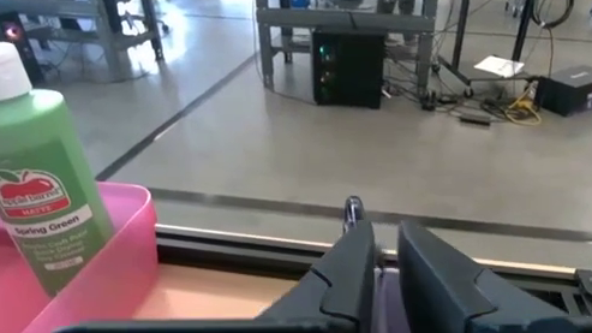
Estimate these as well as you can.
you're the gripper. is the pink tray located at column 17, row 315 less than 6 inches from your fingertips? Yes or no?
no
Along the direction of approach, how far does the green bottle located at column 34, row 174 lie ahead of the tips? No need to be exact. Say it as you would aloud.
four inches
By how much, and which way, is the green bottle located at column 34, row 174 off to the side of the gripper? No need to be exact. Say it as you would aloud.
left: seven inches
